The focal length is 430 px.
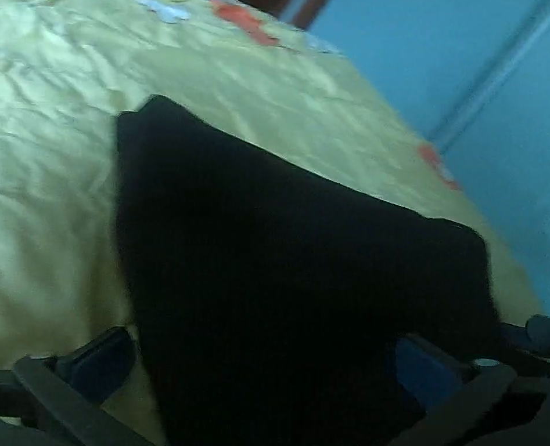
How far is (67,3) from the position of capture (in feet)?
0.962

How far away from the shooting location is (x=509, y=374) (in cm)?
8.4

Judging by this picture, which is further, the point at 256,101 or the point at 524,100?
the point at 524,100

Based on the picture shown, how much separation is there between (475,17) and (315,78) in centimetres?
70.4

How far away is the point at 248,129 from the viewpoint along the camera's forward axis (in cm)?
30.4

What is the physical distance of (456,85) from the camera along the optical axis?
0.933m

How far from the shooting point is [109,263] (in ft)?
0.530

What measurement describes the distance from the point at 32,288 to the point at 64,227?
34 mm

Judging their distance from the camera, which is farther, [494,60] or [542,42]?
[494,60]

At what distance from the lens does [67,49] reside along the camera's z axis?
0.246 m

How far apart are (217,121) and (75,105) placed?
0.334 feet

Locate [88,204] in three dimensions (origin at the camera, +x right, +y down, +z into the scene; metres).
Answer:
(-0.081, -0.008, 0.175)

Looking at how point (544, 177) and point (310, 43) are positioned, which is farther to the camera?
point (544, 177)

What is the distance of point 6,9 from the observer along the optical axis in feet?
0.772

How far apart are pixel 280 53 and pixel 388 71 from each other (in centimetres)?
75.3

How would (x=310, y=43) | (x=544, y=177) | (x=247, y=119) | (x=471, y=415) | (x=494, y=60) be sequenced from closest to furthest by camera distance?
(x=471, y=415), (x=247, y=119), (x=310, y=43), (x=544, y=177), (x=494, y=60)

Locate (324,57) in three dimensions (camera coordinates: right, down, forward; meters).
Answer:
(0.072, -0.244, 0.599)

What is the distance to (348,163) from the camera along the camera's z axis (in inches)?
14.36

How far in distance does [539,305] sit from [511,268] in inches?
2.24

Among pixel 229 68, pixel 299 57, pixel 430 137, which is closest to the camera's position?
pixel 229 68

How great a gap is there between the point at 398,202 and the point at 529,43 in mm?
722

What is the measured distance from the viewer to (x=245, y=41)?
44.7cm

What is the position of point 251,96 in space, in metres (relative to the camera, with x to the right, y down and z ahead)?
(-0.020, -0.106, 0.352)
